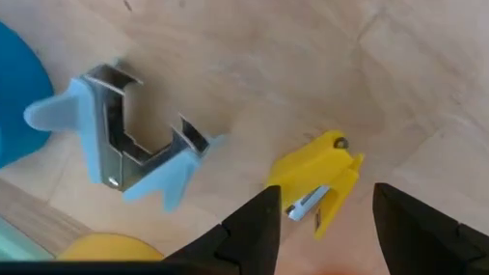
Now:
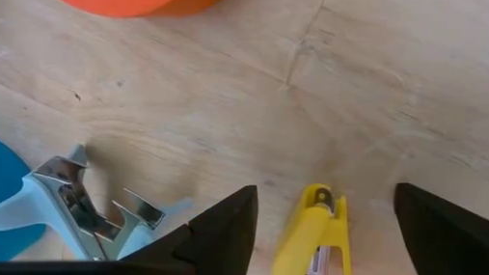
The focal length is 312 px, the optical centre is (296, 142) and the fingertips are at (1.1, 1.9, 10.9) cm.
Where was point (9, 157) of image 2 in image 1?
[25, 55]
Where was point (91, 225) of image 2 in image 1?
[121, 142]
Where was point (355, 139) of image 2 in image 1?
[399, 110]
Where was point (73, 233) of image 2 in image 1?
[99, 146]
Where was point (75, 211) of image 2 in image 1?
[110, 124]
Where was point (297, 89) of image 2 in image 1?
[363, 51]
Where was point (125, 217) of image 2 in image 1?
[173, 140]
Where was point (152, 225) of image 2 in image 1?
[201, 153]
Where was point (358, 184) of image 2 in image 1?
[386, 151]
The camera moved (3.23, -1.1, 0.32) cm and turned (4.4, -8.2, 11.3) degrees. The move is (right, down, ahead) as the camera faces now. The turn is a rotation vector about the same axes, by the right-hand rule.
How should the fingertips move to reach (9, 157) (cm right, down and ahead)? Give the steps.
Same point in image 1: (25, 55)
Lens distortion: small
Corrected for the turn = (25, 55) rotated by (-4.4, 8.2, -11.3) degrees = (90, 132)
Parallax in x = 90 - 9 = 81 px
Pixels from centre = 90 - 296 = -206 px
Depth = (focal length * move right - pixels from centre * move ahead) / parallax = (312 * 3.23 - (-206) * 0.32) / 81 = (1007.76 - (-65.92)) / 81 = 1073.68 / 81 = 13.3 cm
Right of the camera: about -12.4 cm
Down from the camera: about 0.7 cm
From the fingertips = (right, down, depth) - fingertips = (-12.4, 0.7, 13.3) - (1.1, 1.9, 10.9) = (-13.5, -1.2, 2.4) cm
Between the fingers? no
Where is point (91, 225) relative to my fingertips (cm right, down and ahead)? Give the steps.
Same point in image 1: (121, 142)
Lens distortion: small
Corrected for the turn = (121, 142) rotated by (-4.4, 8.2, -11.3) degrees = (180, 193)
Parallax in x = 180 - 91 = 89 px
Pixels from centre = 180 - 296 = -116 px
Depth = (focal length * move right - pixels from centre * move ahead) / parallax = (312 * 3.23 - (-116) * 0.32) / 89 = (1007.76 - (-37.12)) / 89 = 1044.88 / 89 = 11.7 cm
Right of the camera: about -7.8 cm
Down from the camera: about 3.2 cm
From the fingertips = (right, down, depth) - fingertips = (-7.8, 3.2, 11.7) - (1.1, 1.9, 10.9) = (-8.9, 1.3, 0.8) cm
Between the fingers? no
